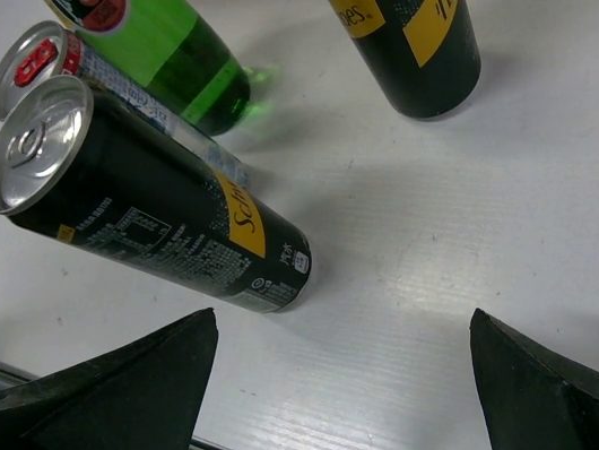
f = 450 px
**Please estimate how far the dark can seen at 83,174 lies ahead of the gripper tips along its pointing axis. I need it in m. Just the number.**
0.032

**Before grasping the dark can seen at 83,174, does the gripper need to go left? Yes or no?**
Yes

